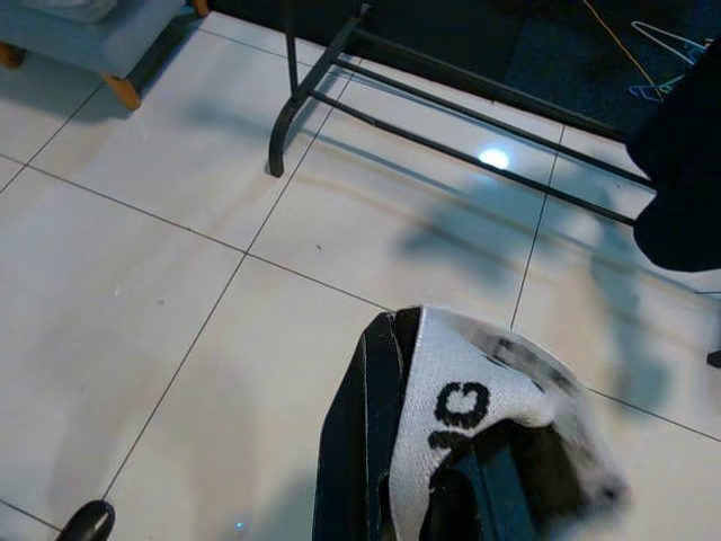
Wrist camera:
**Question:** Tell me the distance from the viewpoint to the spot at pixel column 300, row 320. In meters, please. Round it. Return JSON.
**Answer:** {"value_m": 0.88}

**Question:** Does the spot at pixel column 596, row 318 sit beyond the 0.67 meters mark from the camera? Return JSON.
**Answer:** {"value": true}

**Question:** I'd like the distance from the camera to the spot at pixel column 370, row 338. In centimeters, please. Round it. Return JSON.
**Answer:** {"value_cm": 8}

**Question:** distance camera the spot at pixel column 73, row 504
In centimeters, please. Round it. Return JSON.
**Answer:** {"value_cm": 72}

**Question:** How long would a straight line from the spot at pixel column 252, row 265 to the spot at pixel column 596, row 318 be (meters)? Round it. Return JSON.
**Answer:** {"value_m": 0.70}

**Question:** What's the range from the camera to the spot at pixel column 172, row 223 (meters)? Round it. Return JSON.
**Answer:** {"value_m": 0.95}

